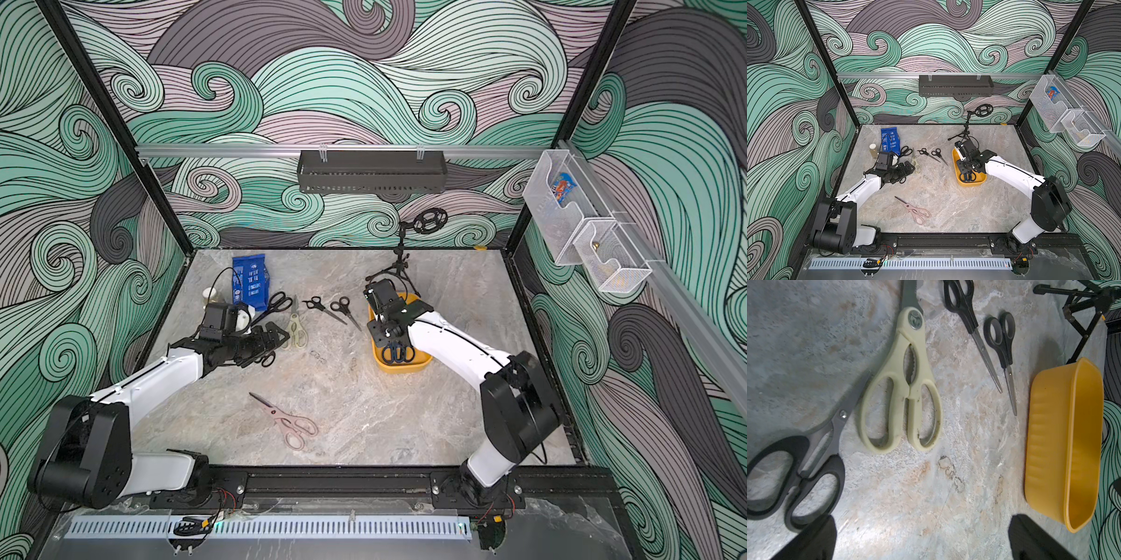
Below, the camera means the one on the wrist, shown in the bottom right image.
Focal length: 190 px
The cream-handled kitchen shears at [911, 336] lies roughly 14 centimetres from the fingertips.
